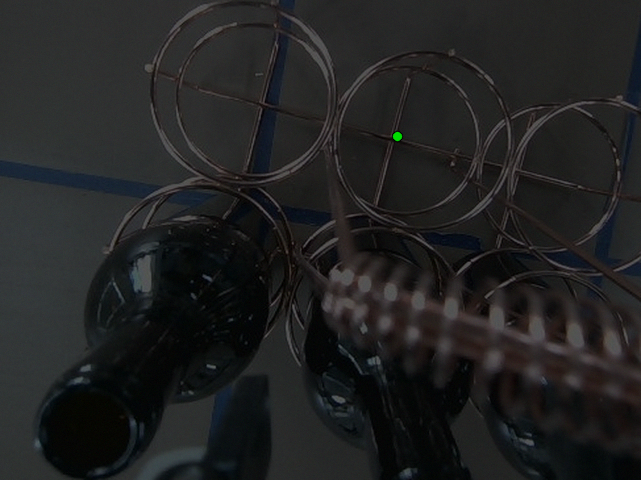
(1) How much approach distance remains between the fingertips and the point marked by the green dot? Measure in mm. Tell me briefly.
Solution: Estimated 244 mm.
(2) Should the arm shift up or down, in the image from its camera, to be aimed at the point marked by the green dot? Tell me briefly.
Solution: That's a move up.
